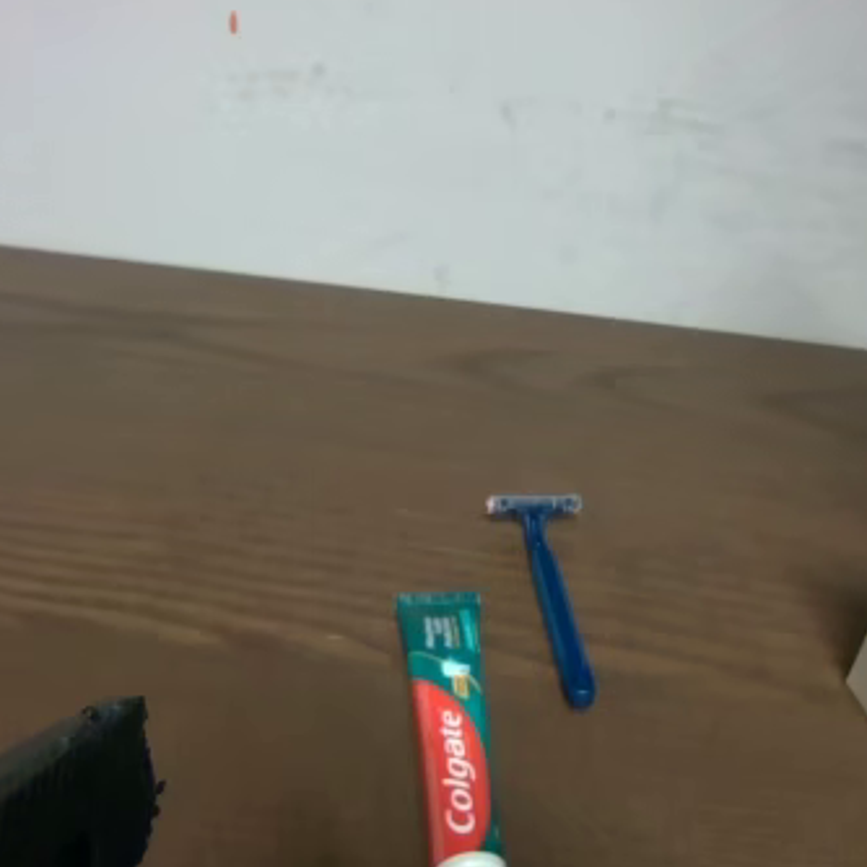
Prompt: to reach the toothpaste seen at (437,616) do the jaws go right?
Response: no

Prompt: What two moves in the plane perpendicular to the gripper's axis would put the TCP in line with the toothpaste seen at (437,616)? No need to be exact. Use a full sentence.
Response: Aligning the claw with the toothpaste seen at (437,616) in the end effector's frame takes 0.04m to the left and 0.13m down.

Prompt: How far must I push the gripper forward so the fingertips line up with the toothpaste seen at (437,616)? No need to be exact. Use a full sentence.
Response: Counting only the direction the gripper points, the toothpaste seen at (437,616) is ahead of the jaw tips by 0.19m.

